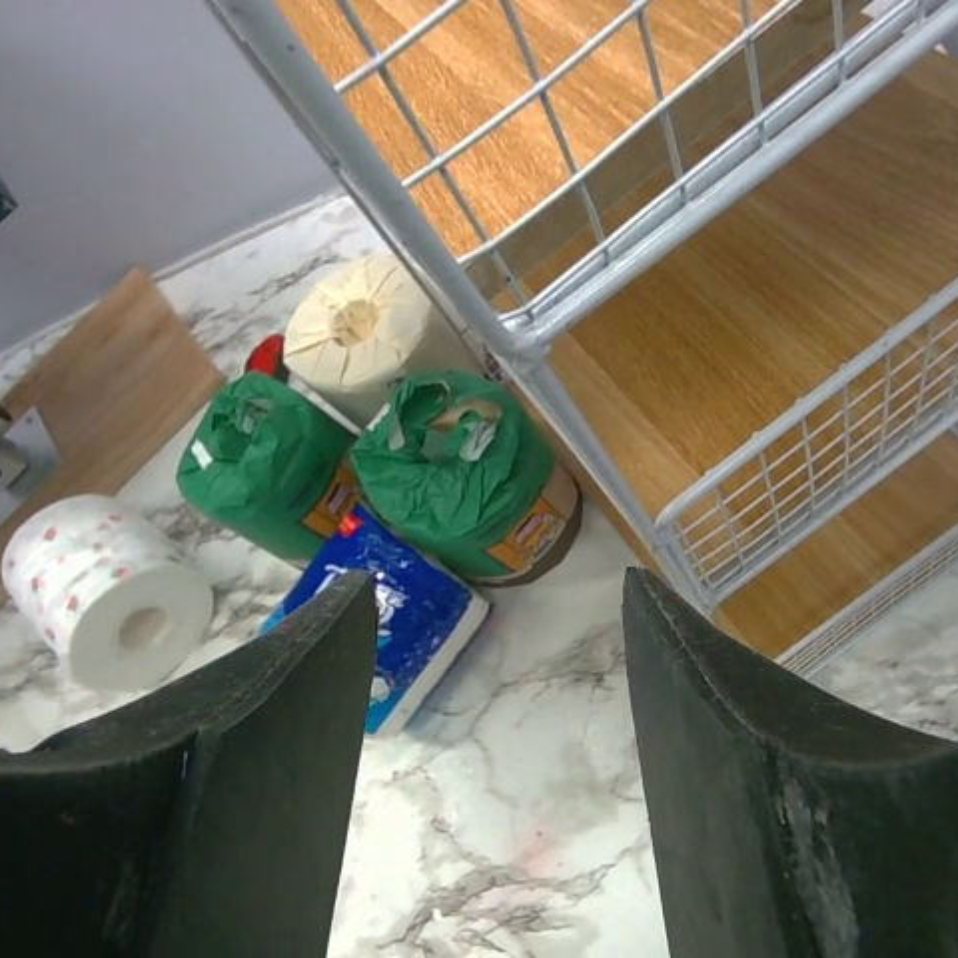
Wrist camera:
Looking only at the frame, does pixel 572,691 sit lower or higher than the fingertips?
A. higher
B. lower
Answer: B.
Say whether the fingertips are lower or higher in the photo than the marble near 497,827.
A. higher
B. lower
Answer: A.
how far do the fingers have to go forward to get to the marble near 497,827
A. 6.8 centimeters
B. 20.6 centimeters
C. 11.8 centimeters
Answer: A.
